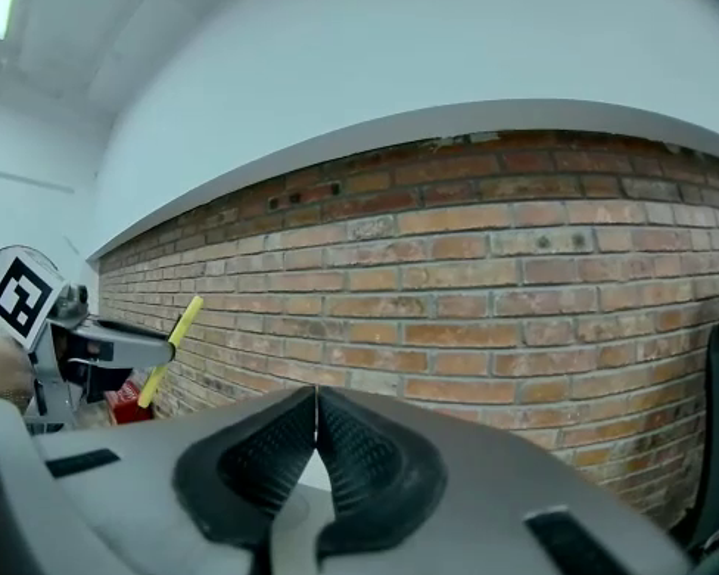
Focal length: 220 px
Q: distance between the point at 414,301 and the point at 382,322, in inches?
Roughly 3.1 inches in a straight line.

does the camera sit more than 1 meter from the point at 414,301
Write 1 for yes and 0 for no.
0

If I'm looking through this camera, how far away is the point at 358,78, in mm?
Roughly 332 millimeters from the viewpoint.

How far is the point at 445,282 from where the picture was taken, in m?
It's about 0.435 meters away.

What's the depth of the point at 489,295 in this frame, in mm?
It's 410 millimeters away.

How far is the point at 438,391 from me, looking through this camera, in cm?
43.8 centimeters, roughly.

